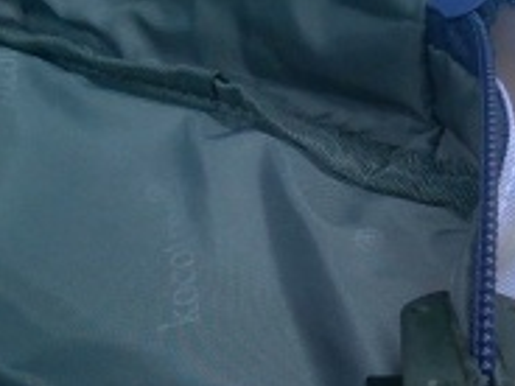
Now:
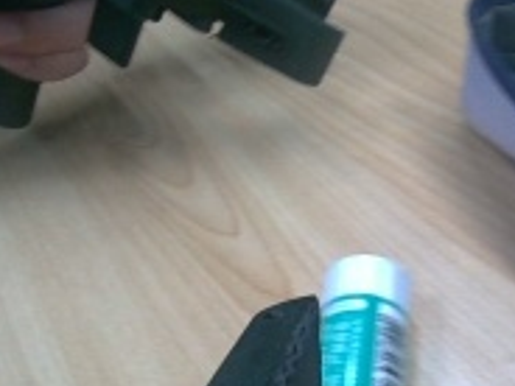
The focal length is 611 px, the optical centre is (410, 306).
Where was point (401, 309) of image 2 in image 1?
out of view
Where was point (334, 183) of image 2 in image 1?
out of view
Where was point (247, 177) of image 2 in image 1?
out of view
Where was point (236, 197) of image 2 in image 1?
out of view
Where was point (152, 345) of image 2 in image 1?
out of view
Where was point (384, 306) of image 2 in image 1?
out of view
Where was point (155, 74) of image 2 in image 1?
out of view
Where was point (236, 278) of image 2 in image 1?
out of view
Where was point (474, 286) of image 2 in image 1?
out of view
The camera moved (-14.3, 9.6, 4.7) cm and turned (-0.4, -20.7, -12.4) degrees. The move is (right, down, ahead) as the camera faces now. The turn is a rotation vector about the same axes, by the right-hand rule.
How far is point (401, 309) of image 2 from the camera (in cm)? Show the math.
In image 1: out of view, so can't triangulate
Depth by eye ≈ 16.8 cm
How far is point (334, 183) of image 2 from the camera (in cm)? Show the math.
In image 1: out of view, so can't triangulate
Depth by eye ≈ 22.9 cm
